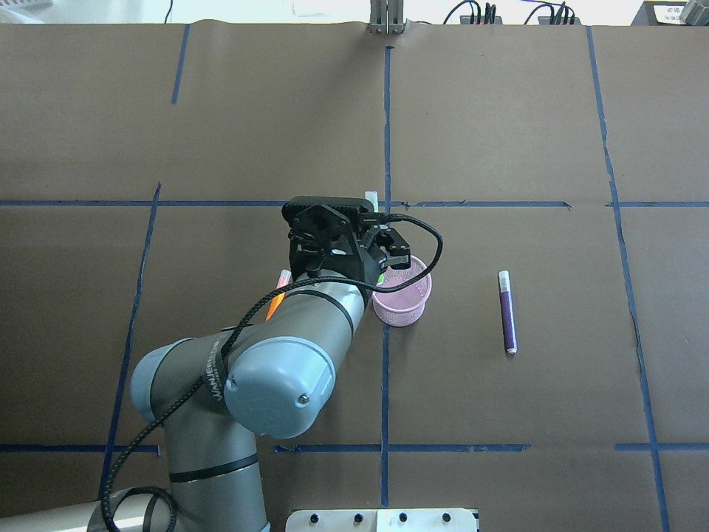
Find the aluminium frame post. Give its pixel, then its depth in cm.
(386, 17), 99.2 cm
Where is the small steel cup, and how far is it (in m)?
(696, 12), 1.075 m
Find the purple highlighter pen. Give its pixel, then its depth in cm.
(504, 277), 85.1 cm
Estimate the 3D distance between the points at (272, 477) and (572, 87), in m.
0.859
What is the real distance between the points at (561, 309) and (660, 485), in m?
0.284
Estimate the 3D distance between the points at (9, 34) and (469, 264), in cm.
101.2
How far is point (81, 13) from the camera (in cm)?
117.6
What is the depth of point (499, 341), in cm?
81.4
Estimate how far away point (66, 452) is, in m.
0.747
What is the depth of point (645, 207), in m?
0.899
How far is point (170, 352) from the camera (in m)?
0.458
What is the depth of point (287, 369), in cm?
38.4
